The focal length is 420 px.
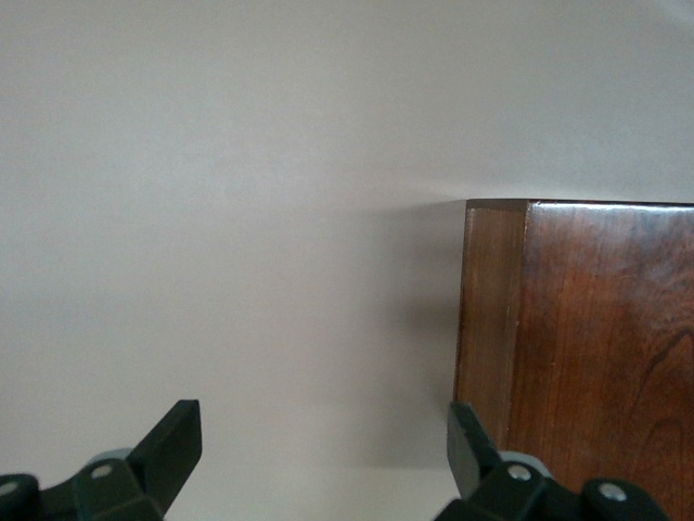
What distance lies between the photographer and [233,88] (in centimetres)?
56.5

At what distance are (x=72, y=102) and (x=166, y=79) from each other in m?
0.135

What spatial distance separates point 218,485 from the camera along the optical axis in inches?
25.47

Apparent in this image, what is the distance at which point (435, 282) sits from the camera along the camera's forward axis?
598 millimetres

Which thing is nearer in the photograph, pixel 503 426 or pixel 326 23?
pixel 503 426

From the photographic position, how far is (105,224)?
0.593 meters

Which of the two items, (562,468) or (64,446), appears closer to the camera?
(562,468)

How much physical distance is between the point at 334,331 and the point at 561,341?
1.024 ft

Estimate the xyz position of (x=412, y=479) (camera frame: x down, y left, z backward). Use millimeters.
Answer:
(328, -95, -641)

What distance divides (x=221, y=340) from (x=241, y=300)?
0.222 feet

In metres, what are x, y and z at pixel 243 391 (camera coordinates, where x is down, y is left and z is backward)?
(0.188, 0.159, -0.625)

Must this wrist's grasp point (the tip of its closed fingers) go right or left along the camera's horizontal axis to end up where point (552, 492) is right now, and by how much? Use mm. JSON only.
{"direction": "right", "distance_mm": 60}

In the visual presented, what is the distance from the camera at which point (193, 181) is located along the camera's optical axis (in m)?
0.583

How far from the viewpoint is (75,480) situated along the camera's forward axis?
0.101m

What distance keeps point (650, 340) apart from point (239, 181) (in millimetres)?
510

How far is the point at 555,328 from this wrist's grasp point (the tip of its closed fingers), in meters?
0.301

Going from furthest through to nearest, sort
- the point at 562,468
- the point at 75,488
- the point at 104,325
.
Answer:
1. the point at 104,325
2. the point at 562,468
3. the point at 75,488

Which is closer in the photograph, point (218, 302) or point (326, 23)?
point (326, 23)

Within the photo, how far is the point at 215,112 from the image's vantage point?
0.570 m

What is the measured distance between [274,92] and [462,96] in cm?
25.3

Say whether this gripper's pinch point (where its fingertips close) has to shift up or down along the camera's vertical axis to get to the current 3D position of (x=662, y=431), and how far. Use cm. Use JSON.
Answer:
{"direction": "down", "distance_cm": 9.8}

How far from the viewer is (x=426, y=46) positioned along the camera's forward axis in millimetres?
554

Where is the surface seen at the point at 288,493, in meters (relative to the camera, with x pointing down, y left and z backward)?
(0.353, 0.095, -0.647)

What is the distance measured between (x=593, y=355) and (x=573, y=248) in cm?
10.5

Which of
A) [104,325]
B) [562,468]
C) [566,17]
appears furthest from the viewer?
[104,325]

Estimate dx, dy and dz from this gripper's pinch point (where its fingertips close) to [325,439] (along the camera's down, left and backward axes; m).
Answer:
(0.201, 0.027, -0.470)

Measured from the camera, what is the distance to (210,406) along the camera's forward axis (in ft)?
2.064
